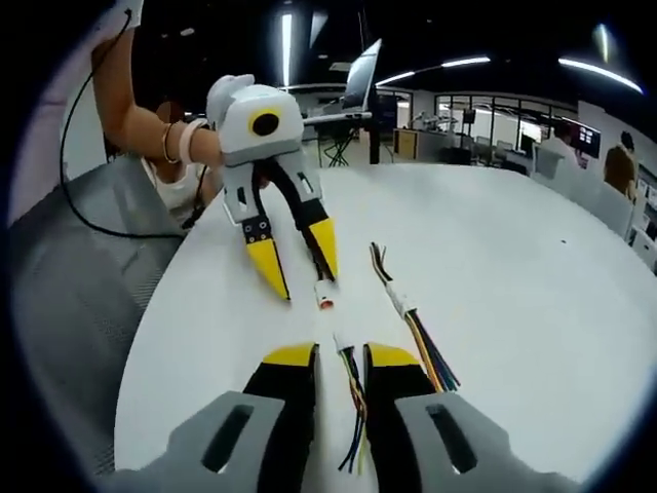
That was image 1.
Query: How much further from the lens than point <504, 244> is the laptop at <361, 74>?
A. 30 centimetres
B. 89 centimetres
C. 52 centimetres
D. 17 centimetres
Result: A. 30 centimetres
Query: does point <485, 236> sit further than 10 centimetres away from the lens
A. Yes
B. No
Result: A. Yes
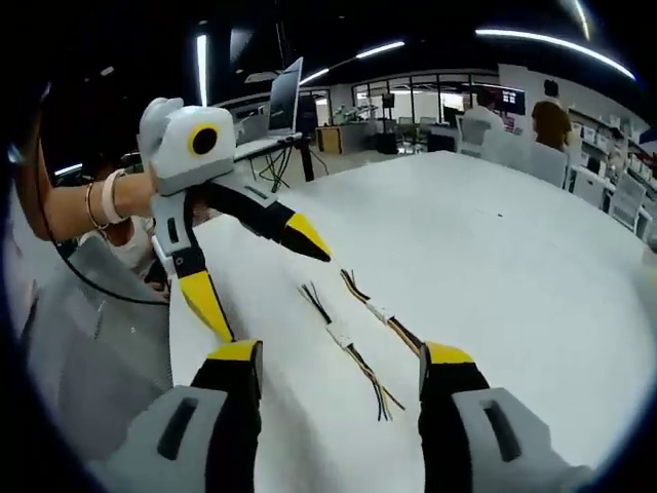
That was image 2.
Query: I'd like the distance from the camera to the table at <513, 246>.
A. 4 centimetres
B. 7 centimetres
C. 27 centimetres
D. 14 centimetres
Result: C. 27 centimetres
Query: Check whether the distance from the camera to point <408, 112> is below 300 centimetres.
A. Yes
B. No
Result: B. No
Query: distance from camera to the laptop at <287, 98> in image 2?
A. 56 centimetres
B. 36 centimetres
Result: A. 56 centimetres
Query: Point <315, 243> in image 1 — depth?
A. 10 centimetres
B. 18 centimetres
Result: B. 18 centimetres
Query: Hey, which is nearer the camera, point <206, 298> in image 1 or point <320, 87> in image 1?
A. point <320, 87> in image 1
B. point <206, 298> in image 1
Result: B. point <206, 298> in image 1
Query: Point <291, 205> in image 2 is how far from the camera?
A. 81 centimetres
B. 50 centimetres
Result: B. 50 centimetres
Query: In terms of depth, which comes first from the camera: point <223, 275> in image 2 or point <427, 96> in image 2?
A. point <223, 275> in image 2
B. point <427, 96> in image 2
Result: A. point <223, 275> in image 2
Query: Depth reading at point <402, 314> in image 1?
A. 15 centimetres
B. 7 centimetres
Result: A. 15 centimetres
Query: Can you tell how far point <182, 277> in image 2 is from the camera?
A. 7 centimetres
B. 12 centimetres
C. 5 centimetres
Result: B. 12 centimetres
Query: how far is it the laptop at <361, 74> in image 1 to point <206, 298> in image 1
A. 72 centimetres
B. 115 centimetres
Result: A. 72 centimetres
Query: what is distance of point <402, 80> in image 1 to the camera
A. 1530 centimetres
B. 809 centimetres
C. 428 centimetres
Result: C. 428 centimetres
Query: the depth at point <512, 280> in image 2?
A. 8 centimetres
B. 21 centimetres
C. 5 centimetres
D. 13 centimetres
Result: B. 21 centimetres
